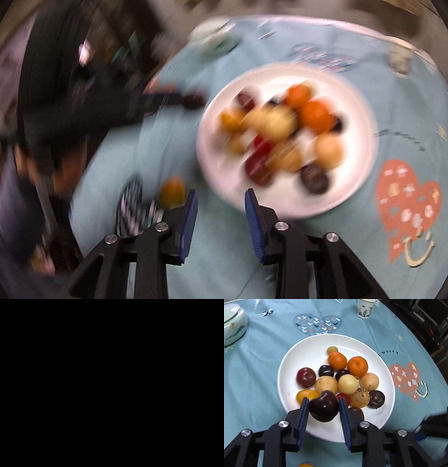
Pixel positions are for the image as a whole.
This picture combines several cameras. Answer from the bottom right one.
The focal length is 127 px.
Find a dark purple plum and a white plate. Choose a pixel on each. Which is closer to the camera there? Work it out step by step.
Dark purple plum: pixel (324, 406), depth ≈ 11.9 cm
White plate: pixel (303, 352), depth ≈ 28.6 cm
Comparison: 11.9 < 28.6
Answer: dark purple plum
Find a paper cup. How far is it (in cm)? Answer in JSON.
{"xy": [365, 307], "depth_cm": 42.3}
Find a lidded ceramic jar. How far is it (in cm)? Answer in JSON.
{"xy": [226, 327], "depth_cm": 24.1}
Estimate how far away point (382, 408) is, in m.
0.243
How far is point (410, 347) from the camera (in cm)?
40.8
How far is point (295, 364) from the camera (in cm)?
26.8
